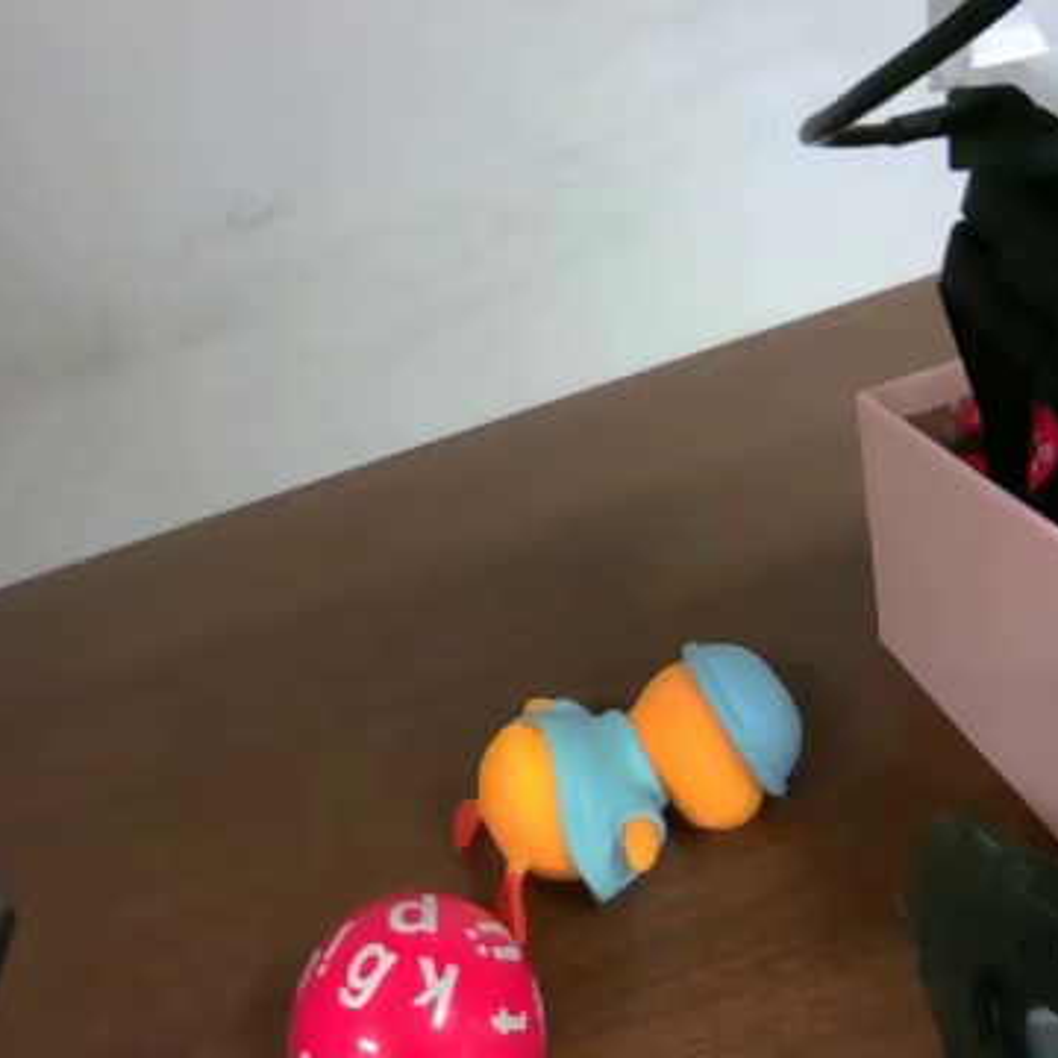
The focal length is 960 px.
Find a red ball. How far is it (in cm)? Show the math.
Pixel: (418, 988)
Endpoints: (304, 975), (533, 975)
Span in pixels = 533 - 304 = 229 px
Real span: about 5.4 cm
Depth = focal length * real span / span in pixels = 960 * 5.4 / 229 = 22.6 cm
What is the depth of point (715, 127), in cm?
55.9
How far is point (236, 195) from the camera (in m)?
0.549
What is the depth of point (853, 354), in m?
0.550
